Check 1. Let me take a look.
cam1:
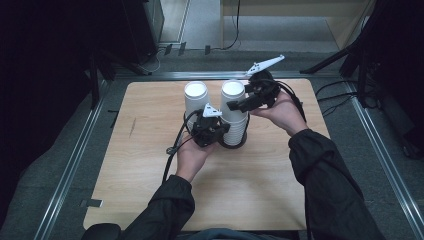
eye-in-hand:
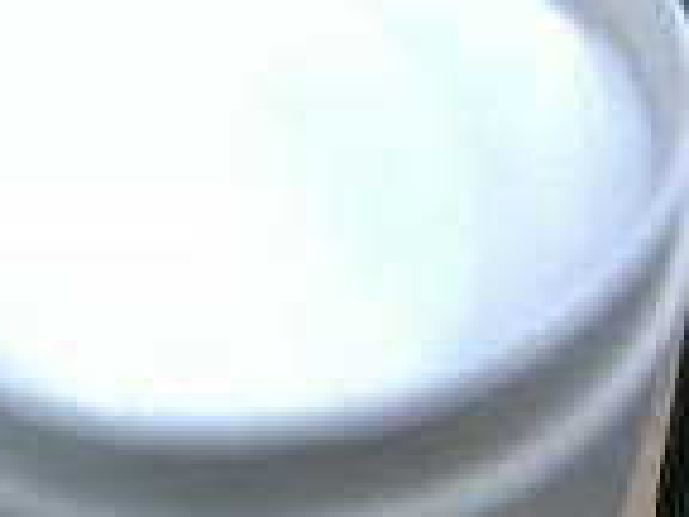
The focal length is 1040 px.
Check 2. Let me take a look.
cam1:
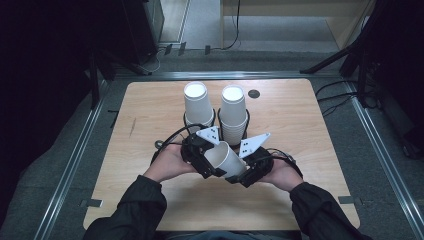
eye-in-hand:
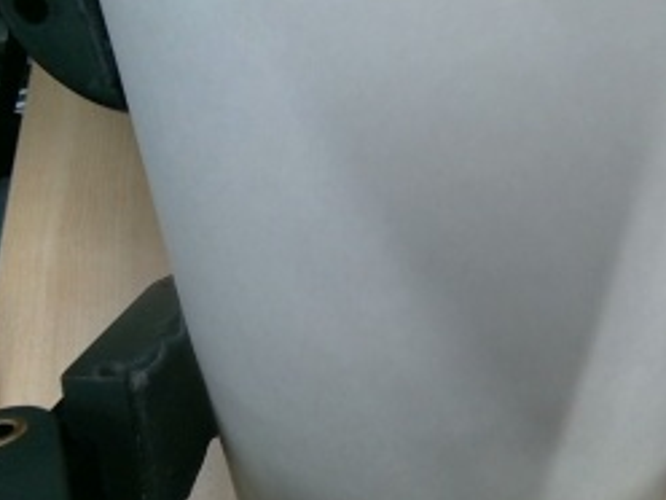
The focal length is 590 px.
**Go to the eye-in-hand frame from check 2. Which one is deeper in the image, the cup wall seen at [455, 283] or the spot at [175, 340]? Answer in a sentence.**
Between the spot at [175, 340] and the cup wall seen at [455, 283], the object deeper in the scene is the spot at [175, 340].

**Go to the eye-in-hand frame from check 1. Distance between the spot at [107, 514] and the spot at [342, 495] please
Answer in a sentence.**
The estimated distance from the spot at [342, 495] to the spot at [107, 514] is 18 mm.

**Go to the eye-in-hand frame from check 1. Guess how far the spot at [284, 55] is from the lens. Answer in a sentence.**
Along the camera's viewing axis, the spot at [284, 55] is 97 mm out.

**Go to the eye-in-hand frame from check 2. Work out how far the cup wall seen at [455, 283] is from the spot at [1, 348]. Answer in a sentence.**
In the real scene, the cup wall seen at [455, 283] and the spot at [1, 348] are separated by 212 mm, point to point.

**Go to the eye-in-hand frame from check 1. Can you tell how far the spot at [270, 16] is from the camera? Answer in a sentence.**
The camera sees the spot at [270, 16] at a depth of 99 mm.

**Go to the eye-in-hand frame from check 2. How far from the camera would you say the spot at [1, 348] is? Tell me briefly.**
The spot at [1, 348] is at a depth of 214 mm.

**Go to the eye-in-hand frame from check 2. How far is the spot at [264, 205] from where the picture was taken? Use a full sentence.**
The distance from the camera to the spot at [264, 205] comes out to 49 mm.

